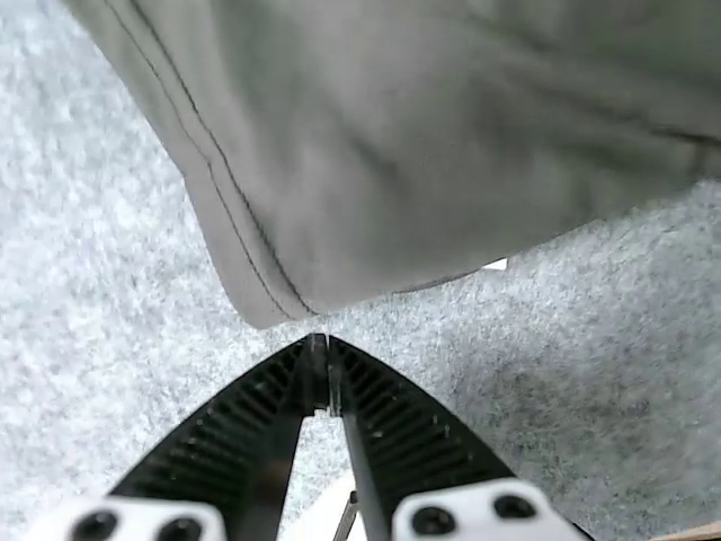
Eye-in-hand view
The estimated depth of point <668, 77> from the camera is 155 millimeters.
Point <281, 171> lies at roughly 170 millimeters from the camera.
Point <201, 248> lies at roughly 179 millimeters from the camera.
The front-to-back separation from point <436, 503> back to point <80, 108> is 93 millimeters.
